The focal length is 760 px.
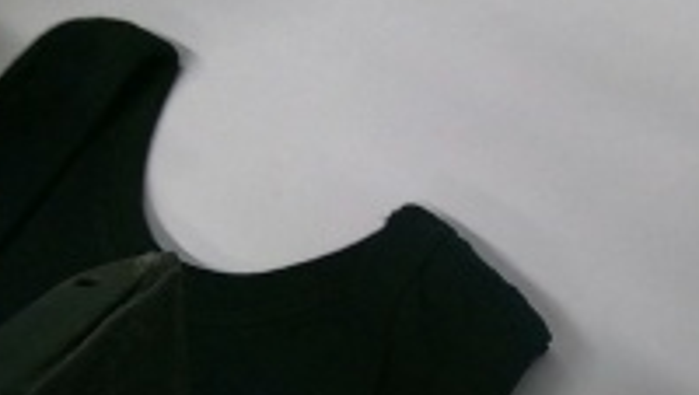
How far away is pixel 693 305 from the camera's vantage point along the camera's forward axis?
16.5 cm

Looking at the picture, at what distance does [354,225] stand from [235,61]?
0.080 meters

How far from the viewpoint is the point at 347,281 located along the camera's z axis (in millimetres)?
196

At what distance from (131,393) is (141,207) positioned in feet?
0.527

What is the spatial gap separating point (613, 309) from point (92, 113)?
175 mm

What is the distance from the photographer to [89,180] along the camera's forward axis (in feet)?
0.807

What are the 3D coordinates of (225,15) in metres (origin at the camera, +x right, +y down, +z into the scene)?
(-0.041, -0.061, 0.269)

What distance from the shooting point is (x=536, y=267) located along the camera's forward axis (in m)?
0.184

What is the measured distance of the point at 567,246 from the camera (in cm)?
18.4

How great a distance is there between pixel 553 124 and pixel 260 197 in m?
0.085

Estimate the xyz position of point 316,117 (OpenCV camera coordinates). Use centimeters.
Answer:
(-0.9, -2.4, 23.2)

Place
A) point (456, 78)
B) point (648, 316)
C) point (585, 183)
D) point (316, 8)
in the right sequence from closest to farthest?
point (648, 316) < point (585, 183) < point (456, 78) < point (316, 8)

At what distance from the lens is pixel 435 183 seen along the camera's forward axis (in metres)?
0.206

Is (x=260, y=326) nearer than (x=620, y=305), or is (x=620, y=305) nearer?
(x=620, y=305)

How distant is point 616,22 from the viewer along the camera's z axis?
214 mm

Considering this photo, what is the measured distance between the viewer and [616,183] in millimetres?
188

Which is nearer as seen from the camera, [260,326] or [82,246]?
[260,326]

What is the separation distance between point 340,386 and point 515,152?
0.077 m

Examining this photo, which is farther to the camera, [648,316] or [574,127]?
[574,127]

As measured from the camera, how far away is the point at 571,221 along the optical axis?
187mm

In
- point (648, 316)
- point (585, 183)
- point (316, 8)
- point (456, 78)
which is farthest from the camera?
point (316, 8)

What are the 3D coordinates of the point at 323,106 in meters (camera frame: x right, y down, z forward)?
(-0.007, -0.027, 0.233)

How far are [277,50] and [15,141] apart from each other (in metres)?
0.090
